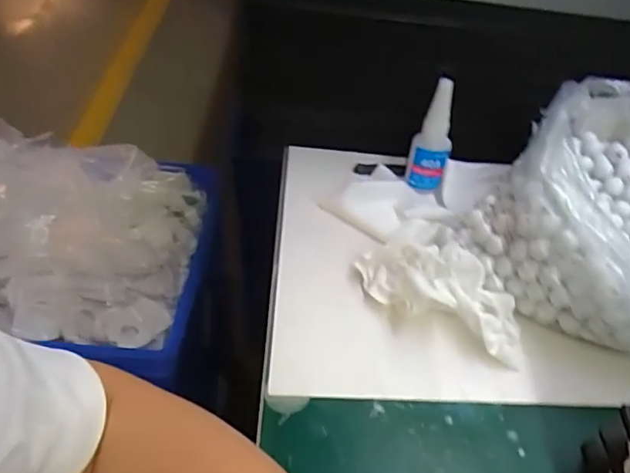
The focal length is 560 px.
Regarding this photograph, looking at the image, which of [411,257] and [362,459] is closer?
[362,459]

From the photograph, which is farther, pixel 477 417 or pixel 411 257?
pixel 411 257

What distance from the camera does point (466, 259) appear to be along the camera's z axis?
0.417 m

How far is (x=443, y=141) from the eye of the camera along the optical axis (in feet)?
1.684

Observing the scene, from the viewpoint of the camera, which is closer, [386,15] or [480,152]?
[386,15]

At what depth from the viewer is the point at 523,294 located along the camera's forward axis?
0.416m

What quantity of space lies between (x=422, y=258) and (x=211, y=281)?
655 mm

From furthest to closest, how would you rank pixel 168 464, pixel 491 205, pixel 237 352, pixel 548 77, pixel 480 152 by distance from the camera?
pixel 237 352 > pixel 480 152 > pixel 548 77 > pixel 491 205 > pixel 168 464

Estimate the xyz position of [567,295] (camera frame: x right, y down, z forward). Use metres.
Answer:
(0.183, 0.043, 0.392)

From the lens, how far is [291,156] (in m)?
0.563

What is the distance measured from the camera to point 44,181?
86.1 centimetres

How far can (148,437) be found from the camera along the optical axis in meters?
0.297

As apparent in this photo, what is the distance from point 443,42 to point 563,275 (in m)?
0.232

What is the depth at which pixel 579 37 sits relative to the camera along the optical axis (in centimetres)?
48.2

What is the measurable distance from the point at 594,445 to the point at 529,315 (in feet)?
0.353

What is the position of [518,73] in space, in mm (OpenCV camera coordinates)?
(187, -148, 514)

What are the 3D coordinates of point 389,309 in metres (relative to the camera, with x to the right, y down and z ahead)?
(0.057, 0.056, 0.420)

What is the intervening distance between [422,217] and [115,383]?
11.31 inches

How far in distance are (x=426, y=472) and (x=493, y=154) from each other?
346mm

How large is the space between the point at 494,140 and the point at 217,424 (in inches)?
15.64

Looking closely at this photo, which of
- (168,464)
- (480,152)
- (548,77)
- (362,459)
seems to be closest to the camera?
(168,464)

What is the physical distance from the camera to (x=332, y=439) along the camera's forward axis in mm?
349

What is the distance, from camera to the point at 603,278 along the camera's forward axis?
359 millimetres
